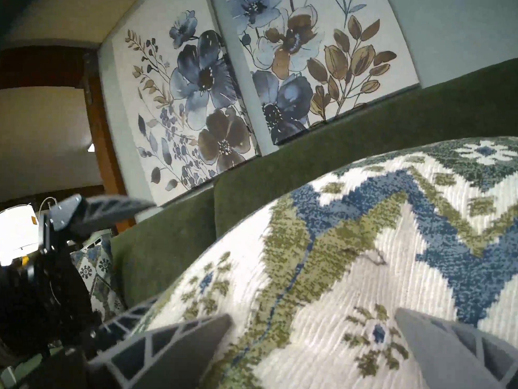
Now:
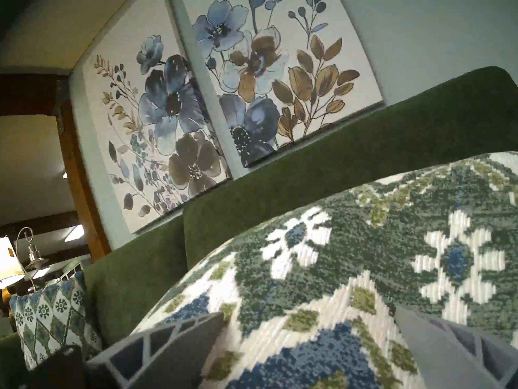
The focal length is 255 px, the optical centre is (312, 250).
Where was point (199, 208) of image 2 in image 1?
[229, 182]
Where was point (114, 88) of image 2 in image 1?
[145, 62]
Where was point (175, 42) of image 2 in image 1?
[210, 17]
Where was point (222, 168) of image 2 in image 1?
[251, 145]
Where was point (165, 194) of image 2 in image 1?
[193, 168]
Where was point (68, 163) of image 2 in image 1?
[96, 136]
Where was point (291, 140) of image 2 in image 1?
[323, 119]
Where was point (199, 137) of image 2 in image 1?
[230, 113]
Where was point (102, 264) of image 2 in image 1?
[128, 235]
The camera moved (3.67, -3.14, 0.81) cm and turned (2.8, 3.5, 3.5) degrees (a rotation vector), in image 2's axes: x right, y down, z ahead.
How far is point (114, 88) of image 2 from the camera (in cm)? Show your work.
Match in image 1: (145, 62)
Lens distortion: too large to triangulate
Depth by eye ≈ 118.4 cm
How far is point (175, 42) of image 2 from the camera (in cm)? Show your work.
Match in image 1: (210, 17)
Lens distortion: too large to triangulate
Depth by eye ≈ 100.2 cm
